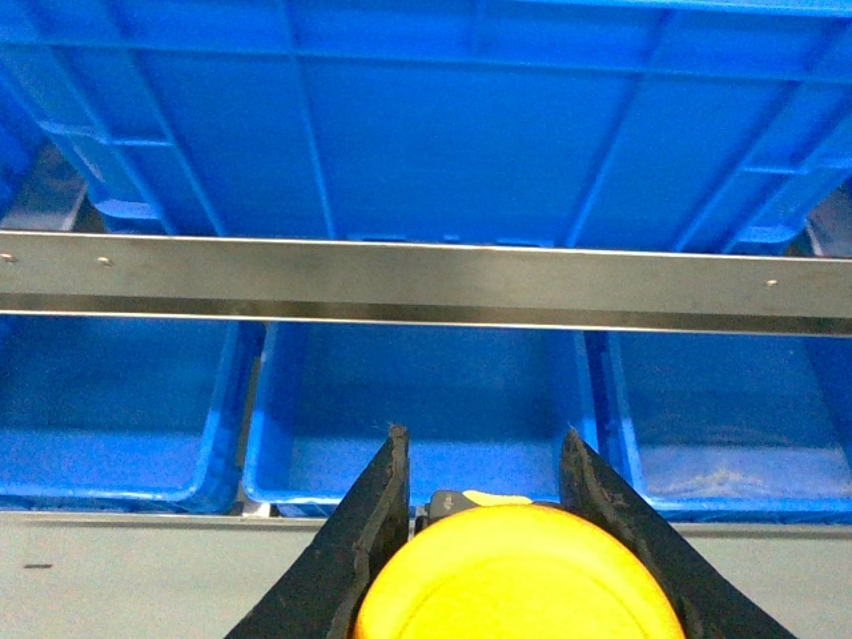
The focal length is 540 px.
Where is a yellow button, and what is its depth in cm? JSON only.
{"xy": [498, 571], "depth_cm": 6.4}
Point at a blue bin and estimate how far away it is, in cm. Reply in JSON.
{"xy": [317, 378], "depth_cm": 82.1}
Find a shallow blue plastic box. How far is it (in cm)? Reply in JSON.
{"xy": [728, 429], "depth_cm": 81.0}
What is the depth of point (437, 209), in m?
0.278
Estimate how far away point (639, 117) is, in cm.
22.5
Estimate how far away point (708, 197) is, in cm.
26.7
